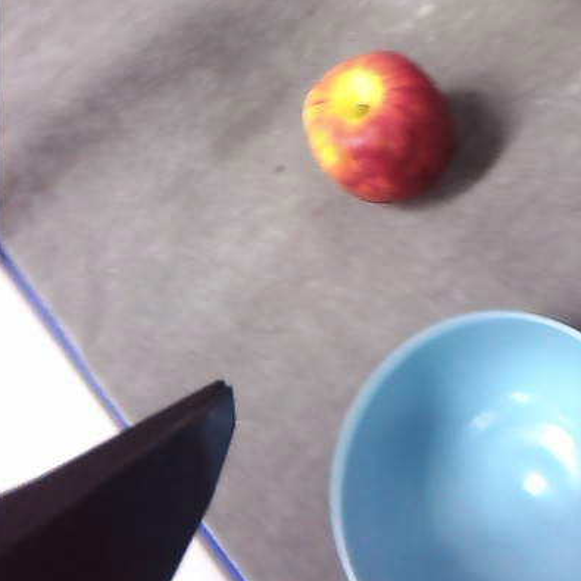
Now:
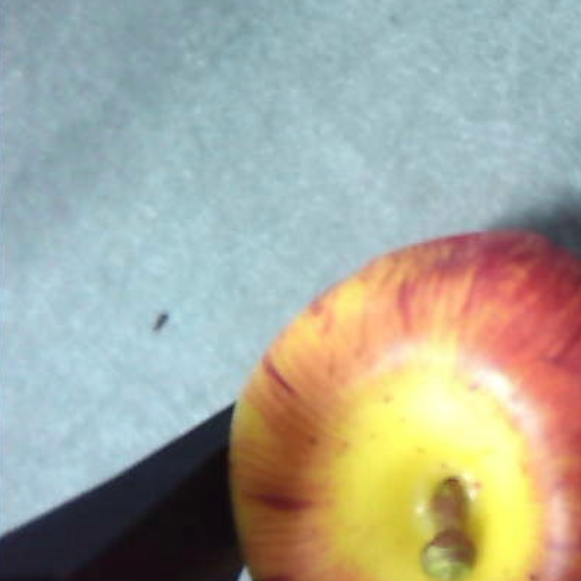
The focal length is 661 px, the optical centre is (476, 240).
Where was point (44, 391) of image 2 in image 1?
[236, 201]
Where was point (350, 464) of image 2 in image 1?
[347, 90]
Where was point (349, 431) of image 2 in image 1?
[347, 83]
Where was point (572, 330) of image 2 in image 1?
[402, 60]
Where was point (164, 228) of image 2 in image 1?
[289, 138]
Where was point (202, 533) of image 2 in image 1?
on the gripper
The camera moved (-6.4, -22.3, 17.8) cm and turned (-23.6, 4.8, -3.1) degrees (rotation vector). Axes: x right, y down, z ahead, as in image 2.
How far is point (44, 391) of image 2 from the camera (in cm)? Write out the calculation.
Match in image 1: (236, 201)
Lens distortion: small
Corrected for the turn = (236, 201) rotated by (23.6, -4.8, 3.1) degrees = (146, -122)
Disparity in y = -122 - 391 = -513 px
Pixels from centre = -122 - 240 = -362 px
Depth = (focal length · move down - pixels from centre · move ahead) / disparity = (661 · (-22.3) - (-362) · 17.8) / (-513) = (-14740.3 - (-6443.6)) / (-513) = -8296.7 / (-513) = 16.2 cm
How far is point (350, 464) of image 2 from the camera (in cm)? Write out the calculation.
Match in image 1: (347, 90)
Lens distortion: small
Corrected for the turn = (347, 90) rotated by (23.6, -4.8, 3.1) degrees = (272, -266)
Disparity in y = -266 - 464 = -730 px
Pixels from centre = -266 - 240 = -506 px
Depth = (focal length · move down - pixels from centre · move ahead) / disparity = (661 · (-22.3) - (-506) · 17.8) / (-730) = (-14740.3 - (-9006.8)) / (-730) = -5733.5 / (-730) = 7.9 cm
